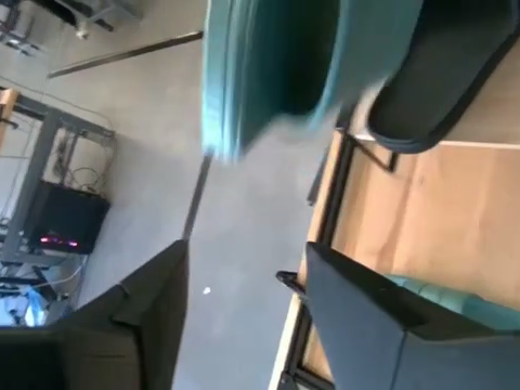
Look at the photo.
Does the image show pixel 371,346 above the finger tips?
no

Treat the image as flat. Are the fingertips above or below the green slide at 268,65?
below

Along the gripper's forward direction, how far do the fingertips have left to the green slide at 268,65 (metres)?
~0.092 metres

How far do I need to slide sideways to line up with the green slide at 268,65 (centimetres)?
1.3 centimetres right

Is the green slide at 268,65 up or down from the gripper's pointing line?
up

